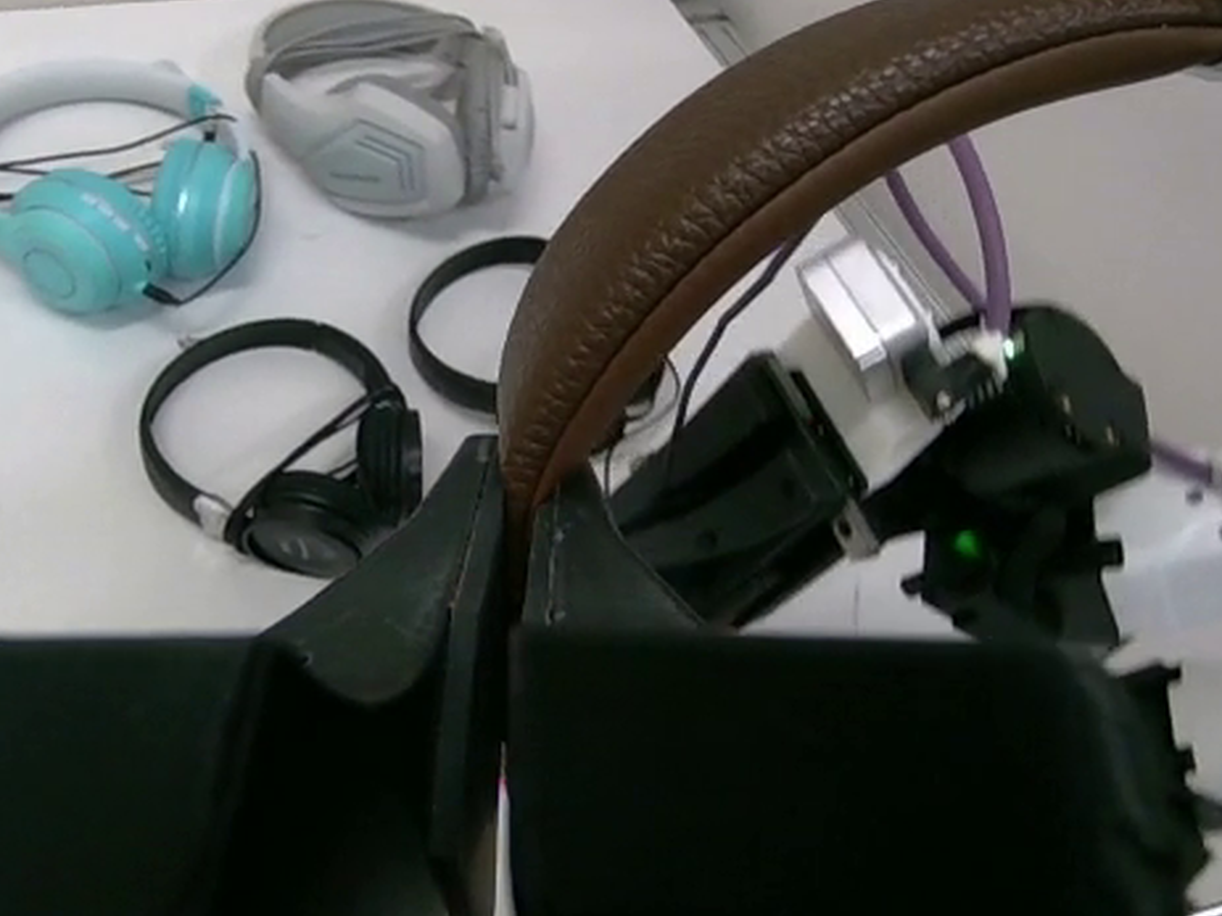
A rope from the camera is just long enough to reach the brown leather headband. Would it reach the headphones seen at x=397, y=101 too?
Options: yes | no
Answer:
no
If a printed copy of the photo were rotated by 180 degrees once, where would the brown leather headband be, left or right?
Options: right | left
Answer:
left
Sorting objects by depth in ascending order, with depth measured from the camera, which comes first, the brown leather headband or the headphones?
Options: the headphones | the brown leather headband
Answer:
the brown leather headband
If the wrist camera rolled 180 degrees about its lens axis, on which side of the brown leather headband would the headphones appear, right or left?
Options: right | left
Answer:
right
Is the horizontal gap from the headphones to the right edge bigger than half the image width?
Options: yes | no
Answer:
yes
